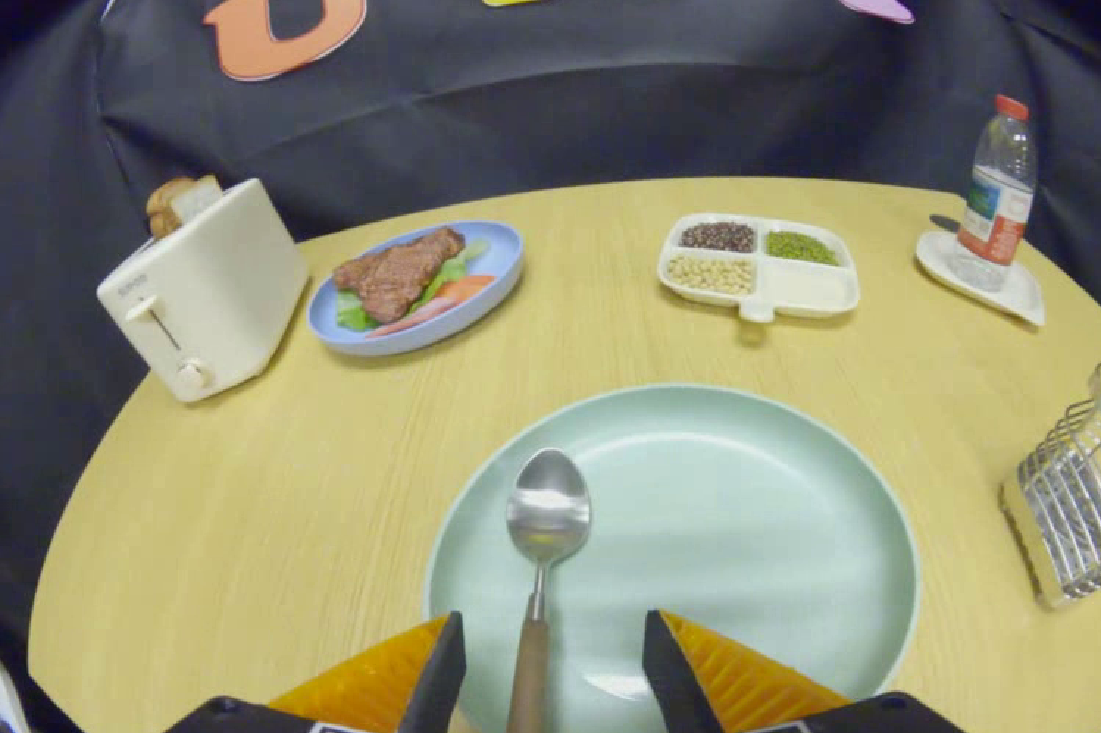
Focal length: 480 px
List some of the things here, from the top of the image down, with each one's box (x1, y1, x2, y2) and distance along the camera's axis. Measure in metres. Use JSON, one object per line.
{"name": "white toaster", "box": [97, 179, 309, 402], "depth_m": 0.277}
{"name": "white divided tray", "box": [657, 213, 860, 323], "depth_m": 0.307}
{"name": "blue oval plate", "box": [307, 220, 523, 357], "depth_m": 0.392}
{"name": "cooked steak", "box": [334, 226, 465, 323], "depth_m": 0.366}

